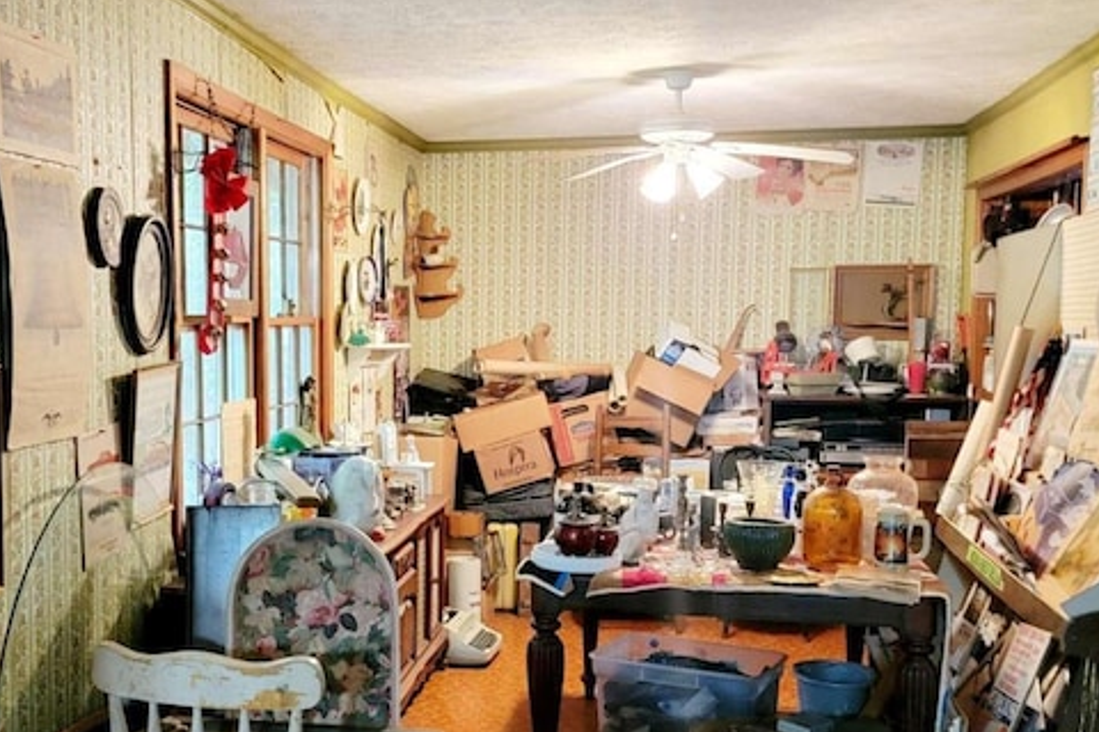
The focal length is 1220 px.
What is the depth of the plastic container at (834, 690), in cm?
385.9
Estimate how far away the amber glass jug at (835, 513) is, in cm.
356.1
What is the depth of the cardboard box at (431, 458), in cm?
589.8
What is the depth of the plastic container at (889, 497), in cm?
389.6
